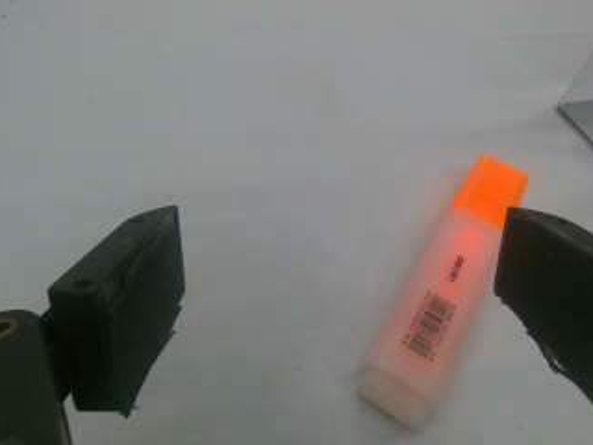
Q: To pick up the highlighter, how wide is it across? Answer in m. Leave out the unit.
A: 0.023
